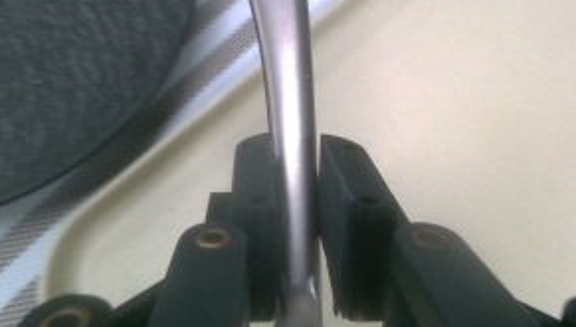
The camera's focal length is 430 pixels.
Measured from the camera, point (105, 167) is 0.177 m away.
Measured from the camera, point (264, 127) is 0.184 m away.
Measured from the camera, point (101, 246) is 0.164 m away.
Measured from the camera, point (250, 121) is 0.184 m away.
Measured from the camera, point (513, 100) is 0.199 m away.
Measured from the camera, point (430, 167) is 0.186 m away.
